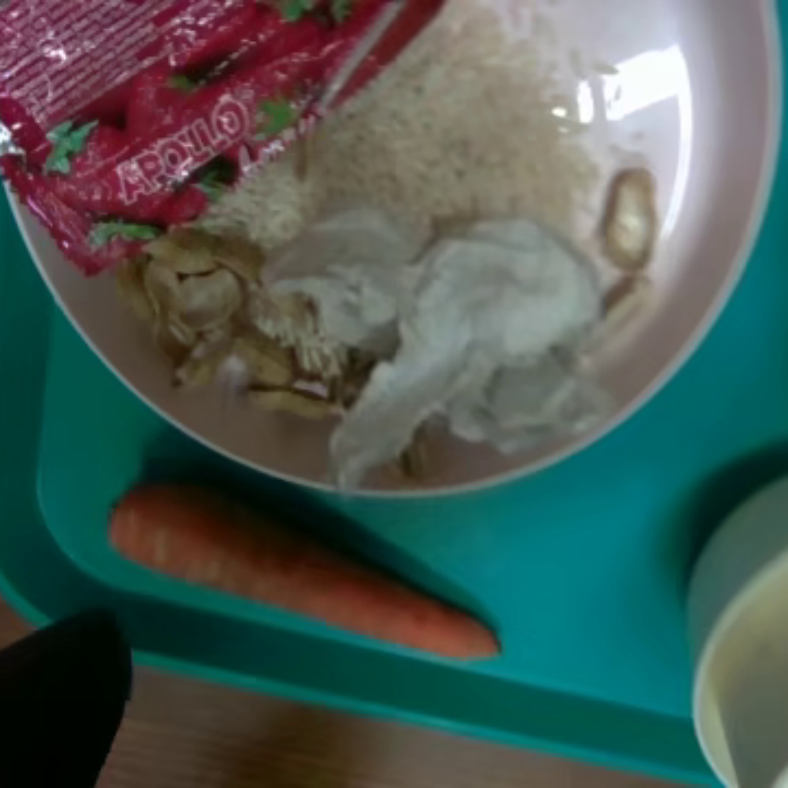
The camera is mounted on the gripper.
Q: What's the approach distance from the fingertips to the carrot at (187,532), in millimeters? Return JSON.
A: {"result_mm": 92}
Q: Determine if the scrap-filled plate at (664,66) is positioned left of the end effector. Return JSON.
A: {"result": false}
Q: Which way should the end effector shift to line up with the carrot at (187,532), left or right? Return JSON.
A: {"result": "left"}
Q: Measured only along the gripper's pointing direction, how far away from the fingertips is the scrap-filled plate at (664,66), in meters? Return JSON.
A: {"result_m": 0.124}
